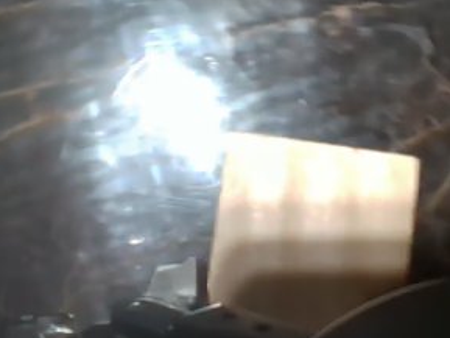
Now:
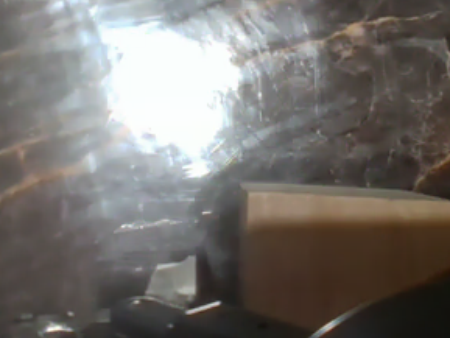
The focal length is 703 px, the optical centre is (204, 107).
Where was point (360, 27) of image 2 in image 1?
[347, 9]
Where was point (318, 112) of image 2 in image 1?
[303, 83]
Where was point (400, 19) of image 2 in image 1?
[384, 5]
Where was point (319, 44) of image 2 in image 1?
[309, 22]
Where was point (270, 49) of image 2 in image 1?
[263, 22]
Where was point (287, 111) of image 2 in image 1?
[275, 79]
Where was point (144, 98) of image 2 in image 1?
[144, 56]
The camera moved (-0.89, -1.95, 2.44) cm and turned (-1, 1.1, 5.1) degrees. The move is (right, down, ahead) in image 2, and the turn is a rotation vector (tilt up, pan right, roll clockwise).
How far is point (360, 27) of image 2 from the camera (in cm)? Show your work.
Same point in image 1: (347, 9)
Lens distortion: small
Corrected for the turn = (347, 9) rotated by (1, -1.1, -5.1) degrees = (324, -15)
Parallax in y = -15 - 27 = -42 px
Pixels from centre = -15 - 107 = -122 px
Depth = (focal length · move down - pixels from centre · move ahead) / parallax = (703 · (-1.95) - (-122) · 2.44) / (-42) = (-1370.85 - (-297.68)) / (-42) = -1073.17 / (-42) = 25.6 cm
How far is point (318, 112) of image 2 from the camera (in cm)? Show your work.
Same point in image 1: (303, 83)
Lens distortion: small
Corrected for the turn = (303, 83) rotated by (1, -1.1, -5.1) degrees = (286, 63)
Parallax in y = 63 - 112 = -49 px
Pixels from centre = 63 - 107 = -44 px
Depth = (focal length · move down - pixels from centre · move ahead) / parallax = (703 · (-1.95) - (-44) · 2.44) / (-49) = (-1370.85 - (-107.36)) / (-49) = -1263.49 / (-49) = 25.8 cm
